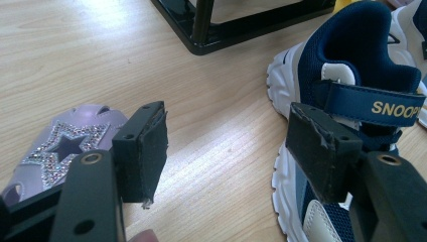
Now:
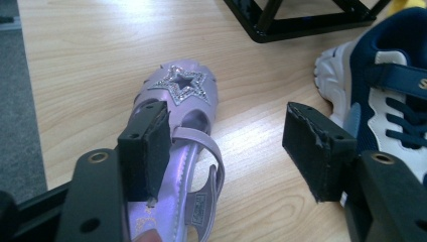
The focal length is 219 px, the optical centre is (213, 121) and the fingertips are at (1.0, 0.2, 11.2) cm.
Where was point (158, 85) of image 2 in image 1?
[31, 158]
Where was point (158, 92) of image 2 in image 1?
[27, 171]
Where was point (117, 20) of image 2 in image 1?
[15, 55]
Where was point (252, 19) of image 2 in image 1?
[187, 29]
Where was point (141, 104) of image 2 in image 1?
[8, 190]
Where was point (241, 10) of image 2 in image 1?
[174, 18]
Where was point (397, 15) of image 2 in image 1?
[342, 13]
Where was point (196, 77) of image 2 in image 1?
[90, 135]
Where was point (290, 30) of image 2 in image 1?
[236, 34]
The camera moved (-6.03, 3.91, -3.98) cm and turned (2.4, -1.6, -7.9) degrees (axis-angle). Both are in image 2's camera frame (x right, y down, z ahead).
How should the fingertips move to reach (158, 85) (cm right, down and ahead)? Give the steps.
Same point in image 1: (31, 158)
Lens distortion: small
With the camera's turn undone = (31, 158) rotated by (-2.4, 1.6, 7.9) degrees = (36, 142)
Disparity in x = 36 - 158 = -122 px
Pixels from centre = 36 - 213 = -177 px
Depth = (focal length * move right - pixels from centre * move ahead) / disparity = (219 * (-6.03) - (-177) * (-3.98)) / (-122) = (-1320.57 - 704.46) / (-122) = -2025.03 / (-122) = 16.6 cm
Right of the camera = (x - centre x) * depth / focal length = (158 - 213) * 16.6 / 219 = -4.2 cm
Down from the camera = (y - centre y) * depth / focal length = (85 - 121) * 16.6 / 219 = -2.7 cm
From the fingertips = (right, down, depth) - fingertips = (-4.2, -2.7, 16.6) - (1.0, 0.2, 11.2) = (-5.2, -2.9, 5.4) cm
Would closing now pinch that exact spot? no
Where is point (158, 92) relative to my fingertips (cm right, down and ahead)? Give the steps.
Same point in image 1: (27, 171)
Lens distortion: small
With the camera's turn undone = (27, 171) rotated by (-2.4, 1.6, 7.9) degrees = (30, 154)
Disparity in x = 30 - 158 = -128 px
Pixels from centre = 30 - 213 = -183 px
Depth = (focal length * move right - pixels from centre * move ahead) / disparity = (219 * (-6.03) - (-183) * (-3.98)) / (-128) = (-1320.57 - 728.34) / (-128) = -2048.91 / (-128) = 16.0 cm
Right of the camera = (x - centre x) * depth / focal length = (158 - 213) * 16.0 / 219 = -4.0 cm
Down from the camera = (y - centre y) * depth / focal length = (92 - 121) * 16.0 / 219 = -2.1 cm
From the fingertips = (right, down, depth) - fingertips = (-4.0, -2.1, 16.0) - (1.0, 0.2, 11.2) = (-5.0, -2.3, 4.8) cm
Would closing now pinch that exact spot? no
